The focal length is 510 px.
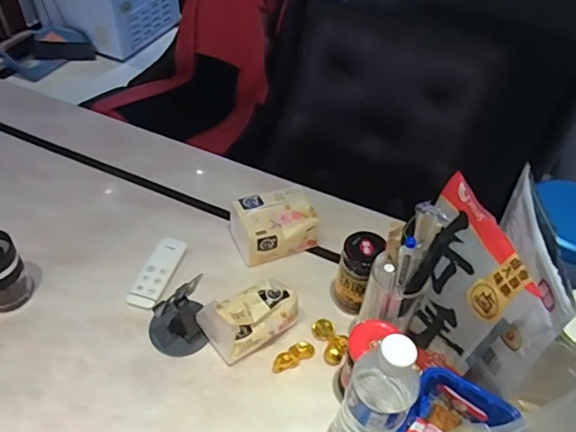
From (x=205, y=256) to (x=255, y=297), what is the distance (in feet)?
0.547

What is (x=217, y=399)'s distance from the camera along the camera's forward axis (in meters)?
0.661

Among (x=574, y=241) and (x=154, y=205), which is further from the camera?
(x=154, y=205)

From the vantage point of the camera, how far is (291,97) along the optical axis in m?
1.331

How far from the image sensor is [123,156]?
998 millimetres

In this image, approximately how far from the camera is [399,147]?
1.180 meters

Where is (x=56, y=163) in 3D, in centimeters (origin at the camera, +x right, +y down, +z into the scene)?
(-43.2, -9.8, 93.0)

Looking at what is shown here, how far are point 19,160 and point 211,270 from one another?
1.413 ft

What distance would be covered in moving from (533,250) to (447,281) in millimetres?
114

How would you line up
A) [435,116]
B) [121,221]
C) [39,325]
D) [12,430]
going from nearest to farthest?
[12,430], [39,325], [121,221], [435,116]

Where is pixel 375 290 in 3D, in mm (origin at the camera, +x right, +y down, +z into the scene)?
(110, 93, 635)

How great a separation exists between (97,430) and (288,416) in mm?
238

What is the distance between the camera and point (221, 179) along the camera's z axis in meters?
0.944

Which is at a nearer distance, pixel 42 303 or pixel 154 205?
pixel 42 303

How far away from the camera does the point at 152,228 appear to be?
0.860 m

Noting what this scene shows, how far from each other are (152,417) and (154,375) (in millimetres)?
58

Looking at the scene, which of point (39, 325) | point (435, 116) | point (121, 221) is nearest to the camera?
point (39, 325)

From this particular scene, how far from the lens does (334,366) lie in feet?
2.290

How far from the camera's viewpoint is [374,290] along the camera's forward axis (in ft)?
2.088

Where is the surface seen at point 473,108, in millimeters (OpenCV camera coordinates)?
(393, -229, 1083)

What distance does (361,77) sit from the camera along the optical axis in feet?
4.121

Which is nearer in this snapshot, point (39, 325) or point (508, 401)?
point (508, 401)
